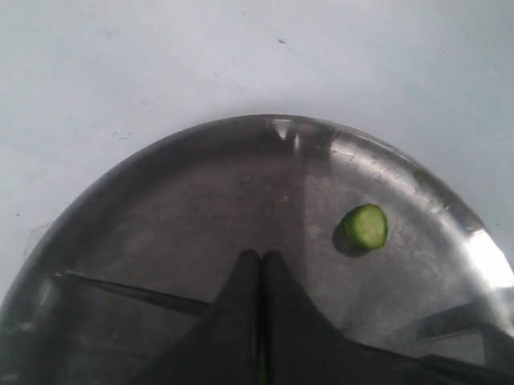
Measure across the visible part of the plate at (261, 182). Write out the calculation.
Actual span ≈ 23.8 cm
Edges: (31, 254), (490, 239)
Span in pixels = sqrt((490 - 31)^2 + (254 - 239)^2) = 459 px
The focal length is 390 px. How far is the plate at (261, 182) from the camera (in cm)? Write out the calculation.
Depth = focal length * actual span / span in pixels = 390 * 23.8 / 459 = 20.2 cm
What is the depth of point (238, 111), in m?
0.23
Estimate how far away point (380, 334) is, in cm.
20.4
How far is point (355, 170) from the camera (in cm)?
22.8
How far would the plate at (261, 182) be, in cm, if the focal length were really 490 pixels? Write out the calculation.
Depth = focal length * actual span / span in pixels = 490 * 23.8 / 459 = 25.4 cm
